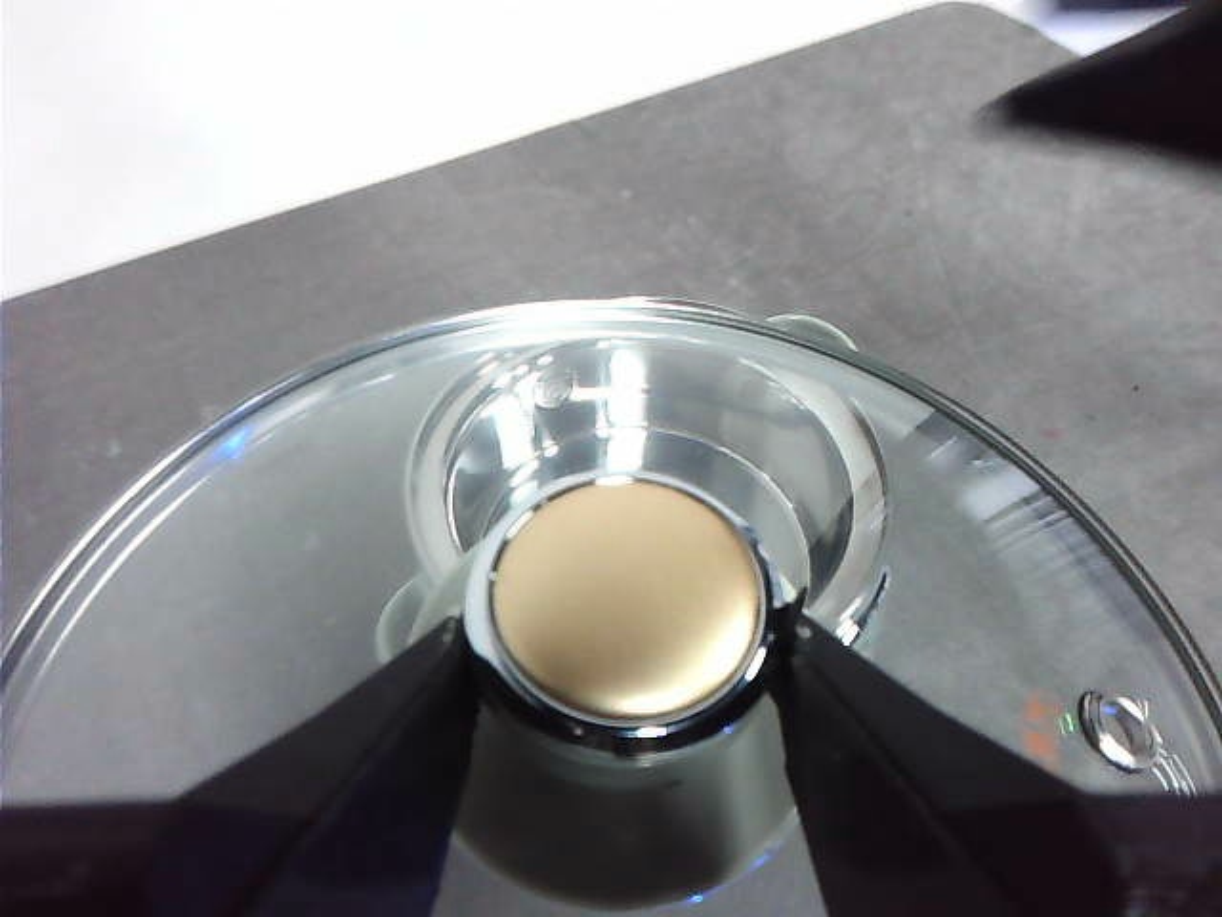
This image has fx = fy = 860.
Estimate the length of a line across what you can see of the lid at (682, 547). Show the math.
Physical size ≈ 21.1 cm
Endpoints: (71, 553), (1119, 544)
Size in pixels = √((1119 − 71)² + (553 − 544)²) = 1048 px
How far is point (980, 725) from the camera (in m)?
0.481
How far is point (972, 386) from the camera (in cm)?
65.1
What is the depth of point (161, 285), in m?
0.719
